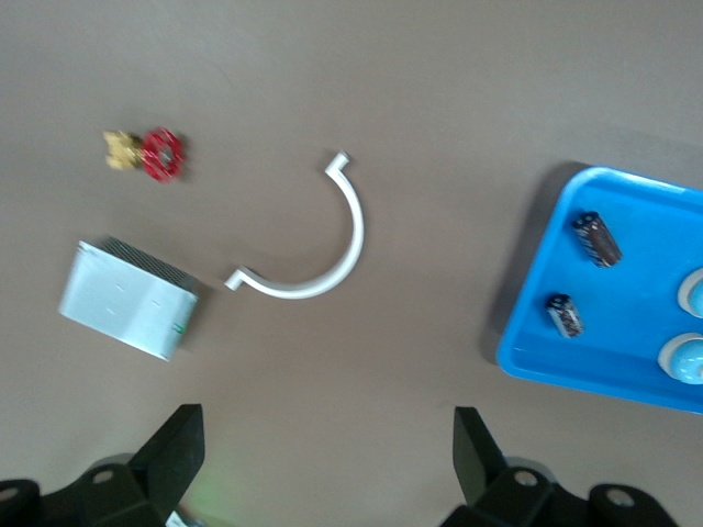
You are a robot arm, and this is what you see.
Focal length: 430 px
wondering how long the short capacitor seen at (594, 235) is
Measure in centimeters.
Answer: About 6.6 centimeters, I think.
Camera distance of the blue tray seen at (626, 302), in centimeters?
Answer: It's 52.2 centimeters away.
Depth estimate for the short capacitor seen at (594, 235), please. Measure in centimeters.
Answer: Its depth is about 45.9 centimeters.
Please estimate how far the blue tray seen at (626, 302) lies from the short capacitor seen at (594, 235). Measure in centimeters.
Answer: Around 12.6 centimeters, point to point.
